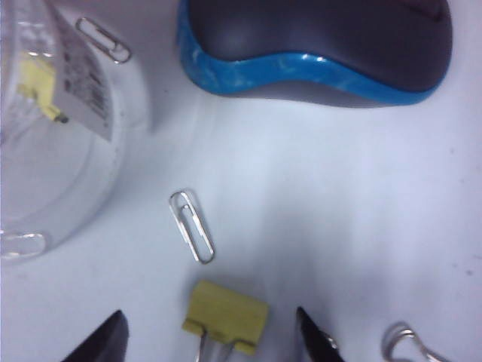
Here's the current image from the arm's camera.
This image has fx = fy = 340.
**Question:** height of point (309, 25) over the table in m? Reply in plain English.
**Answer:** Its height is 0.035 meters.

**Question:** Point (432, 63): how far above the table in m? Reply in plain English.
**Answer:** It's 0.020 meters up.

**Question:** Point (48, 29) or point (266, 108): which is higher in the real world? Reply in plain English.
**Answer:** Point (48, 29) is higher.

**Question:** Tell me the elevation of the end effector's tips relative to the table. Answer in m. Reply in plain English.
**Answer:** I'd estimate 0.026 meters.

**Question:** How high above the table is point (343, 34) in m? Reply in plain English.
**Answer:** Its height is 0.033 meters.

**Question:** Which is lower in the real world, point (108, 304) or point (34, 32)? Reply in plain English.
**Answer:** It's point (108, 304).

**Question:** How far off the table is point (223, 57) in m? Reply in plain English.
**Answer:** It's 0.027 meters up.

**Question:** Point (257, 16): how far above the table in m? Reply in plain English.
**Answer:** It's 0.035 meters up.

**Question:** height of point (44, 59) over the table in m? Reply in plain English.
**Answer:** Its height is 0.049 meters.

